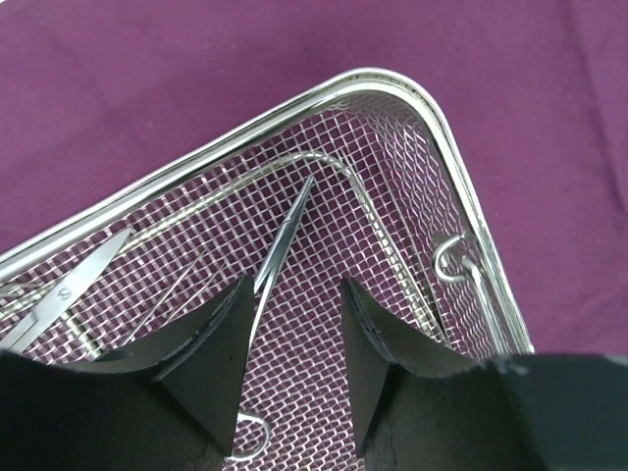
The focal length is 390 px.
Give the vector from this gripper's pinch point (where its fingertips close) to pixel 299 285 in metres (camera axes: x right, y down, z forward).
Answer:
(-0.001, 0.006, 0.047)

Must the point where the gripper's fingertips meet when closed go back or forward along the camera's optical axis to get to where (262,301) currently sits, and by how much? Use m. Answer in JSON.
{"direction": "forward", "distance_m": 0.042}

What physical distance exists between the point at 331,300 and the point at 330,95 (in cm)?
11.6

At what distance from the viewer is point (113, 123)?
0.166 meters

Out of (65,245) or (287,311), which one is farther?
(287,311)

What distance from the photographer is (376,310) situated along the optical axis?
0.348 feet

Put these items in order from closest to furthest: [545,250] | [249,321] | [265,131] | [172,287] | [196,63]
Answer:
[265,131], [249,321], [196,63], [172,287], [545,250]

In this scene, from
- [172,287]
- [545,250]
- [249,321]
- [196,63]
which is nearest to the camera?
[249,321]

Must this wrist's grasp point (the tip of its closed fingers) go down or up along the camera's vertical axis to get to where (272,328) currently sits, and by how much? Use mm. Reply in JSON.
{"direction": "down", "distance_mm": 29}

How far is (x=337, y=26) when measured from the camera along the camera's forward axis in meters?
0.168

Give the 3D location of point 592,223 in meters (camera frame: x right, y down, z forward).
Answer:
(0.154, -0.009, 0.210)

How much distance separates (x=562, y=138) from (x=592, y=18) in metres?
0.055

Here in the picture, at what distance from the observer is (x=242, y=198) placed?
0.181 metres

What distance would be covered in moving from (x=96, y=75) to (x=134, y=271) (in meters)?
0.088

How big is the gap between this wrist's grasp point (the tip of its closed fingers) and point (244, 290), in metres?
0.026

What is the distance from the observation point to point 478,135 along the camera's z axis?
0.620 ft

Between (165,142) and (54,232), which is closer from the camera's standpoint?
(54,232)

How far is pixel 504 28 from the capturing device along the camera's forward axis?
0.176 meters

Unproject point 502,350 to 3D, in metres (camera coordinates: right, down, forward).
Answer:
(0.072, 0.042, 0.145)

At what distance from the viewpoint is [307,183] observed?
0.180 m

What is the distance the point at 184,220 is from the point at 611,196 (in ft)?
0.736

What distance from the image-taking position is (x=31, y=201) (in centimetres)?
17.1

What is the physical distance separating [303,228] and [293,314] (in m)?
0.046

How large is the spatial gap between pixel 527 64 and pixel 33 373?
0.714ft

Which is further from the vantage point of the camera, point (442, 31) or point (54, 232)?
point (442, 31)

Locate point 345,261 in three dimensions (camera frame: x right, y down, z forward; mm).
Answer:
(17, 11, 196)

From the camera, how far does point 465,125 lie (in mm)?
187
